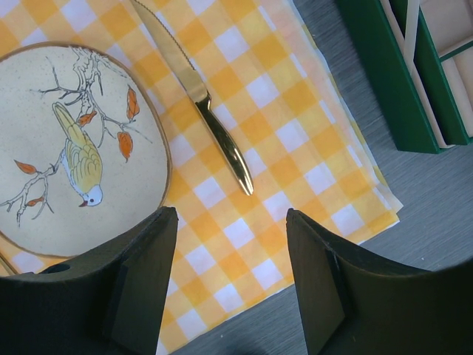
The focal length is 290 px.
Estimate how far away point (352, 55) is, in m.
0.28
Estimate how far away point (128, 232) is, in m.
0.10
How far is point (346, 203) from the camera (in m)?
0.30
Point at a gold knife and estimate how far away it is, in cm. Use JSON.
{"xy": [170, 48], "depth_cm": 27.4}
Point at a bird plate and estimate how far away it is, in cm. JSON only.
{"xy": [86, 157], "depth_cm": 28.1}
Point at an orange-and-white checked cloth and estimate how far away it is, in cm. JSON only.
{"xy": [278, 103], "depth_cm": 28.2}
